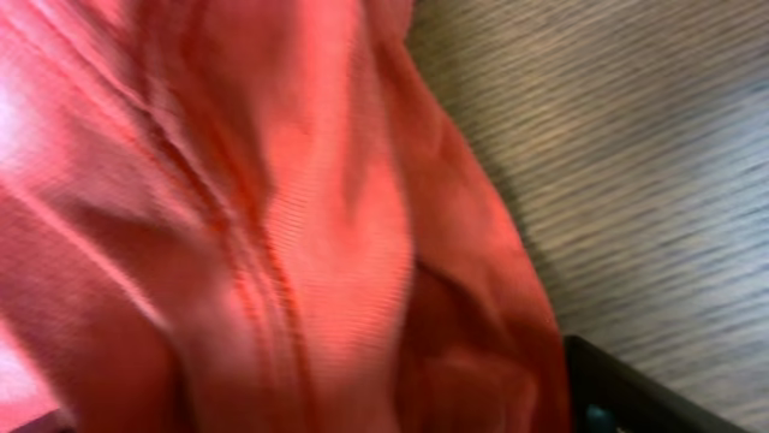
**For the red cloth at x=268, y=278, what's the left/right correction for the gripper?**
Probably 23 mm left.

